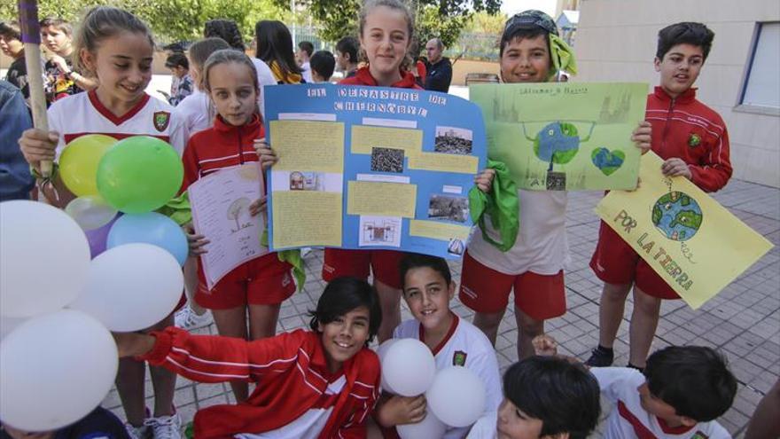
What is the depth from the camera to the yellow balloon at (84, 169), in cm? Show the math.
Edge pixels: (88, 134), (88, 196)
Physical size across the line of sight: about 21.4 cm
Size in the image = 196 - 134 = 62 px
Focal length: about 470 px
Distance = focal length * physical size / size in the image = 470 * 21.4 / 62 = 162.2 cm
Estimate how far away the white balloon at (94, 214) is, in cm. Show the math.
Edge pixels: (74, 198), (102, 227)
Physical size across the line of sight: about 13.6 cm
Size in the image = sqrt((102 - 74)^2 + (227 - 198)^2) = 40 px
Distance = focal length * physical size / size in the image = 470 * 13.6 / 40 = 159.8 cm
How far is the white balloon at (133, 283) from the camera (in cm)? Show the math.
Edge pixels: (75, 298), (181, 298)
Physical size across the line of sight: about 29.5 cm
Size in the image = 181 - 75 = 106 px
Distance = focal length * physical size / size in the image = 470 * 29.5 / 106 = 130.8 cm
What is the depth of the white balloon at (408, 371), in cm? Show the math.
Edge pixels: (408, 338), (408, 397)
Physical size across the line of sight: about 23.8 cm
Size in the image = 397 - 338 = 59 px
Distance = focal length * physical size / size in the image = 470 * 23.8 / 59 = 189.6 cm
